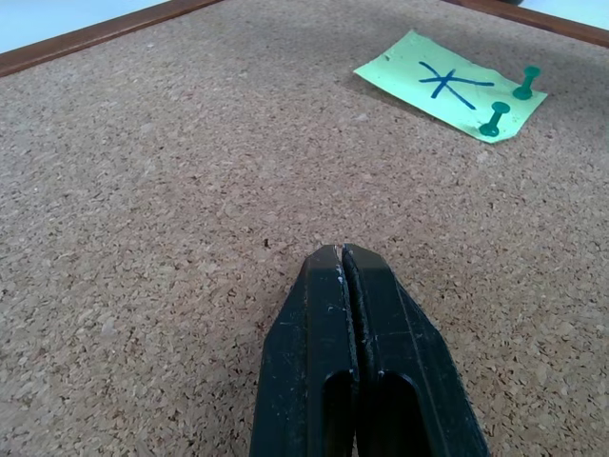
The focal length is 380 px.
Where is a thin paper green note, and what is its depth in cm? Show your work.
Location: (461, 90)
Edge pixels: (381, 55), (523, 122)
Span in the image = sqrt((523 - 381)^2 + (122 - 55)^2) = 157 px
Physical span: about 7.2 cm
Depth = focal length * physical span / span in the image = 380 * 7.2 / 157 = 17.4 cm
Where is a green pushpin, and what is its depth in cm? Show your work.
Location: (489, 129)
Edge pixels: (486, 135), (503, 102)
Span in the image = sqrt((503 - 486)^2 + (135 - 102)^2) = 37 px
Physical span: about 1.4 cm
Depth = focal length * physical span / span in the image = 380 * 1.4 / 37 = 14.4 cm
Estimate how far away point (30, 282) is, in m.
0.104
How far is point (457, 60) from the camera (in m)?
0.188
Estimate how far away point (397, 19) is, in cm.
22.5
